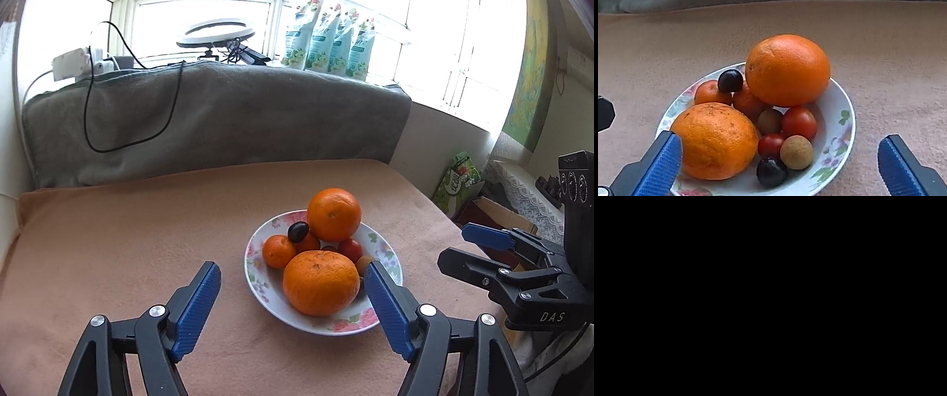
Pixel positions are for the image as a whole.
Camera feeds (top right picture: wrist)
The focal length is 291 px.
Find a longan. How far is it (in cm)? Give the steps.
Position in the image: (796, 153)
Endpoints: (784, 163), (810, 142)
Apparent size = √((810 - 784)² + (163 - 142)²) = 33 px
Physical size ≈ 2.7 cm
Distance = focal length × physical size / apparent size = 291 × 2.7 / 33 = 23.8 cm
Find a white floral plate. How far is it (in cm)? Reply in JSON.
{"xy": [837, 139], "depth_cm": 22.6}
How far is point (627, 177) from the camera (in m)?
0.08
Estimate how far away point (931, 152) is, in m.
0.22
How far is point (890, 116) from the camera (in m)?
0.26
